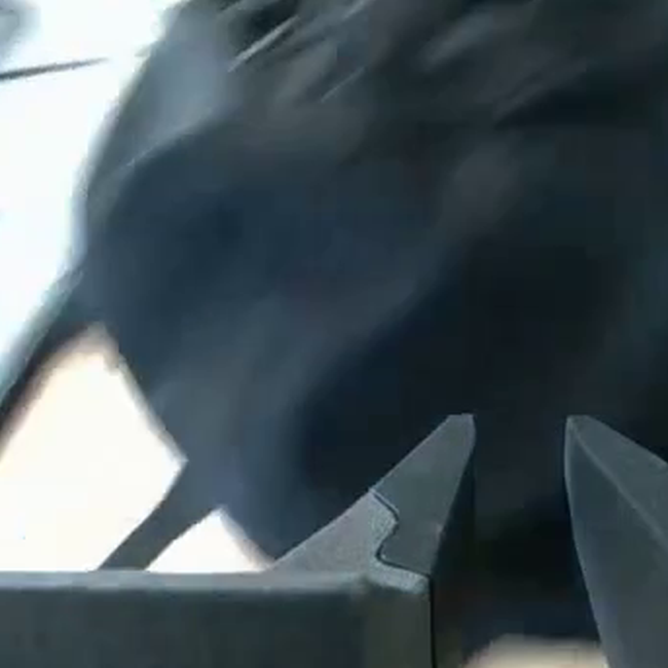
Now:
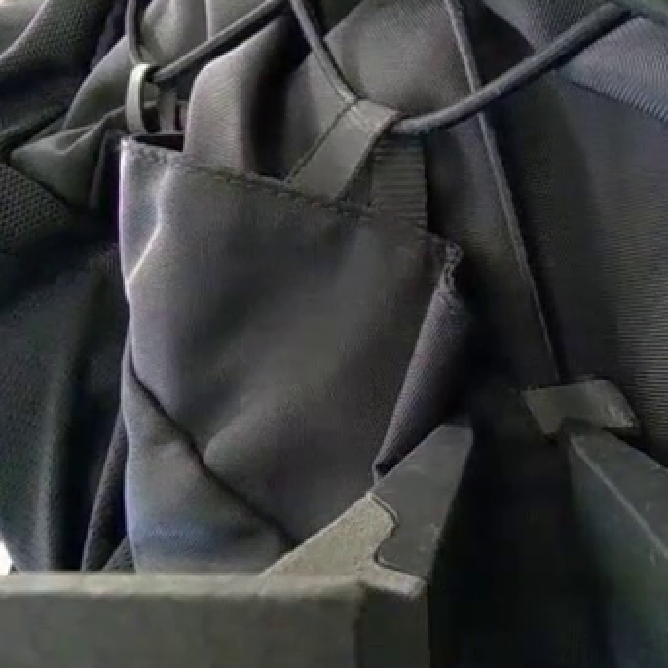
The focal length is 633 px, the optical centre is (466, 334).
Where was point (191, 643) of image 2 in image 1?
on the gripper
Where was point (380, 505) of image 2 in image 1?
on the gripper
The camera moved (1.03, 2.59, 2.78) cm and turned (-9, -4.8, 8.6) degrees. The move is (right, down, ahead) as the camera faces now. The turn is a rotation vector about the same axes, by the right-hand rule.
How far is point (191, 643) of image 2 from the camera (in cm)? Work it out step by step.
Same point in image 1: it moves with the camera, so can't triangulate
Depth: about 3.5 cm
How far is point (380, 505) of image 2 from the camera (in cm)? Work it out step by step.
Same point in image 1: it moves with the camera, so can't triangulate
Depth: about 7.1 cm
